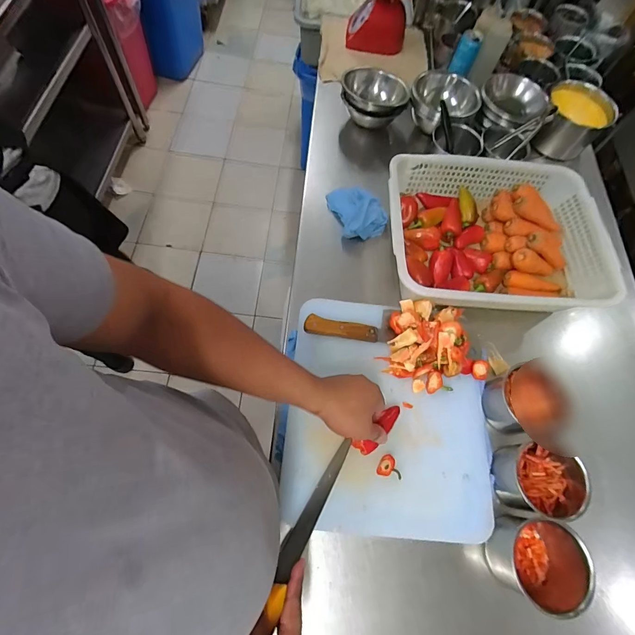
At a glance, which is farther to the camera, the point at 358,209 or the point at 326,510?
the point at 358,209

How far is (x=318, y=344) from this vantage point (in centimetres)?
66.6

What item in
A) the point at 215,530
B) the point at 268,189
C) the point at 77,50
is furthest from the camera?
the point at 268,189

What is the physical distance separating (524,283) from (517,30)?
2.787 ft

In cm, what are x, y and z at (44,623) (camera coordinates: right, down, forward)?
(-13.4, 15.0, 17.3)

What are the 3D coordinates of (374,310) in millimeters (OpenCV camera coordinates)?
(111, -13, 694)

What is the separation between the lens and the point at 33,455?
182 millimetres

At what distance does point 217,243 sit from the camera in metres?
1.70

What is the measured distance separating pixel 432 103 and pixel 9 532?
112.2 centimetres

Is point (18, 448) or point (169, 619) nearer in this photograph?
point (18, 448)

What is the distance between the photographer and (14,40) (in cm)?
120.9

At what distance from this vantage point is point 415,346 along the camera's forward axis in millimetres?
643

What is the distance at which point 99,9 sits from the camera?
3.916ft

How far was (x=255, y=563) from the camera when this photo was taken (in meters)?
0.34

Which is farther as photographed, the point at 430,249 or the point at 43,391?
the point at 430,249

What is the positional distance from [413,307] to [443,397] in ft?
0.57

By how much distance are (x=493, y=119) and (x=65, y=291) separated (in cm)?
105.5

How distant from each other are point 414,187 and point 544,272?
33.8 centimetres

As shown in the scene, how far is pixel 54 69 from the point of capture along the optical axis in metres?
1.31

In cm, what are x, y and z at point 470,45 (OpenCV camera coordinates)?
(40.7, -72.2, 93.8)

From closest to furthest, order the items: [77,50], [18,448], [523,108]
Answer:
1. [18,448]
2. [523,108]
3. [77,50]

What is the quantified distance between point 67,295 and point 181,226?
61.11 inches

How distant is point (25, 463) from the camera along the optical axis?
0.18 meters
